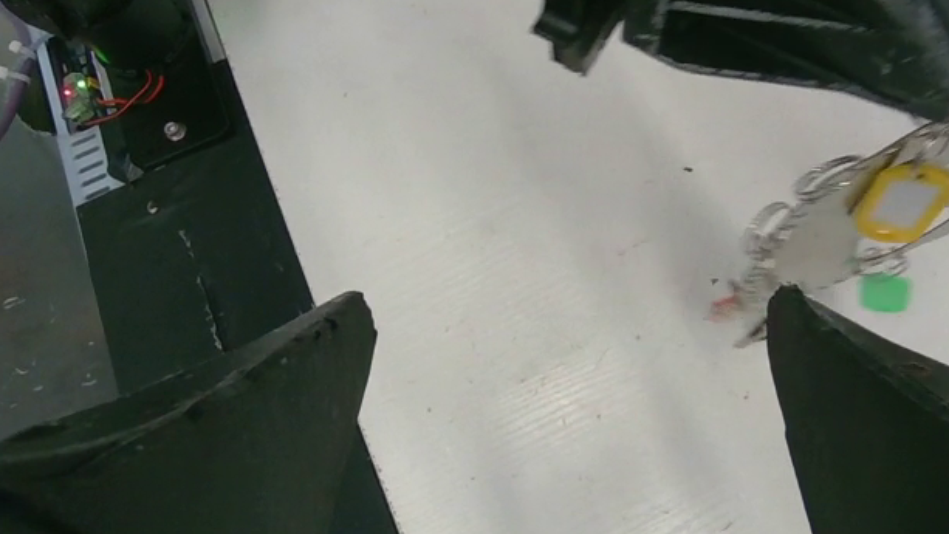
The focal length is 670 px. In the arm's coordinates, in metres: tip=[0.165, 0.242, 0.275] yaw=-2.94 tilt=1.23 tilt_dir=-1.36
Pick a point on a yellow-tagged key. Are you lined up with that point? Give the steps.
Yellow-tagged key: at (907, 198)
Spot straight below the gripper: (589, 406)
Offset right in the picture ~ 0.100 m
Offset up in the picture ~ 0.041 m
Picture right, in the arm's axes = (cos(yaw), sin(yaw)) = (cos(-2.94), sin(-2.94)) = (-0.980, -0.200)
Picture up, in the arm's axes = (-sin(yaw), cos(yaw)) = (0.200, -0.980)
Move = offset right * picture right + offset up * picture up = 0.100 * (-0.980, -0.200) + 0.041 * (0.200, -0.980) = (-0.090, -0.060) m
New position = tip + move = (0.165, 0.242) + (-0.090, -0.060) = (0.075, 0.182) m
Distance to move = sqrt((-0.090)**2 + (-0.060)**2) = 0.108 m
Lined up (within 0.02 m)? 0.108 >= 0.02, so no
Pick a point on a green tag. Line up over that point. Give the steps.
Green tag: at (884, 288)
Spot straight below the gripper: (589, 406)
Offset right in the picture ~ 0.182 m
Offset up in the picture ~ 0.069 m
Picture right, in the arm's axes = (cos(yaw), sin(yaw)) = (cos(-2.94), sin(-2.94)) = (-0.980, -0.200)
Picture up, in the arm's axes = (-sin(yaw), cos(yaw)) = (0.200, -0.980)
Move = offset right * picture right + offset up * picture up = 0.182 * (-0.980, -0.200) + 0.069 * (0.200, -0.980) = (-0.165, -0.104) m
New position = tip + move = (0.165, 0.242) + (-0.165, -0.104) = (0.000, 0.138) m
Distance to move = sqrt((-0.165)**2 + (-0.104)**2) = 0.195 m
Already lined up (within 0.02 m)? 0.195 >= 0.02, so no
